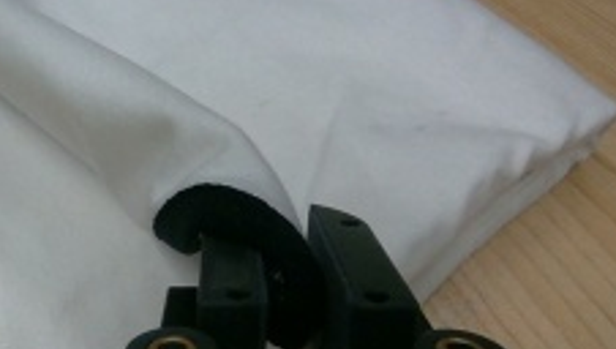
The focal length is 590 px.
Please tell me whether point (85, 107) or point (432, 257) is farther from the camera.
point (432, 257)
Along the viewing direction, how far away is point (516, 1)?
23.9 cm
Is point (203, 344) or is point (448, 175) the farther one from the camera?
point (448, 175)
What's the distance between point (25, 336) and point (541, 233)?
13.9 cm
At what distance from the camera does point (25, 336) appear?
12.8 cm
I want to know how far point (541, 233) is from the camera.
17.4 cm
